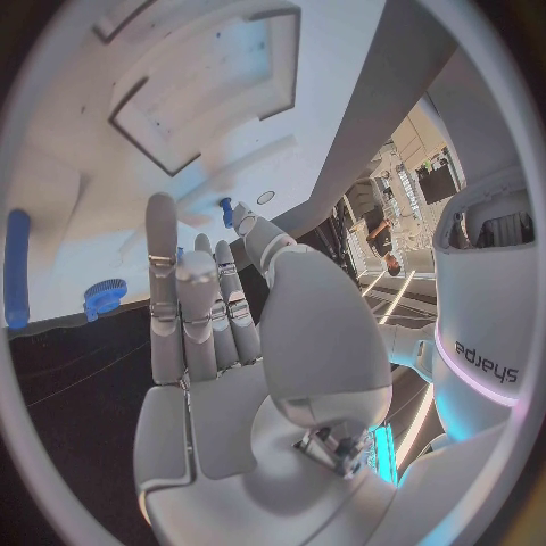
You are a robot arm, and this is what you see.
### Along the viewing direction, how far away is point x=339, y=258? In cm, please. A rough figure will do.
67 centimeters

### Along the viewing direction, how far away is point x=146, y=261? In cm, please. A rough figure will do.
15 centimeters

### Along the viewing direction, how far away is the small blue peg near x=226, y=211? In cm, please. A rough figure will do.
13 centimeters

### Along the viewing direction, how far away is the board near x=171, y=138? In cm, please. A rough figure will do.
4 centimeters

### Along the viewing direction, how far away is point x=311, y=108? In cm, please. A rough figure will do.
8 centimeters

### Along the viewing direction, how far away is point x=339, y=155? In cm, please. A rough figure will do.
16 centimeters

